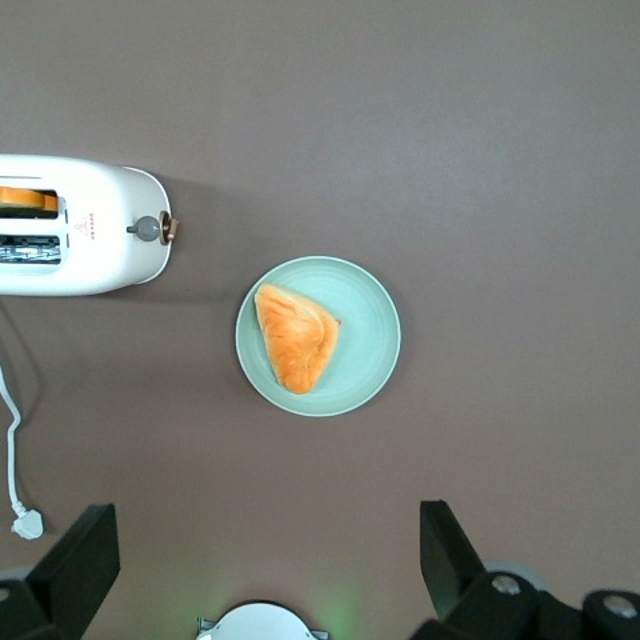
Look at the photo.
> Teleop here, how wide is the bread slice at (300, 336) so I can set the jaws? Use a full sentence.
To fit around the bread slice at (300, 336), the fingers should spread 0.094 m.
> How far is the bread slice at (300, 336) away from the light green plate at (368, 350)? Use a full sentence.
The Euclidean distance from the bread slice at (300, 336) to the light green plate at (368, 350) measures 0.095 m.
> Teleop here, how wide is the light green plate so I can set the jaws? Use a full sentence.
The light green plate has a width of 0.199 m.
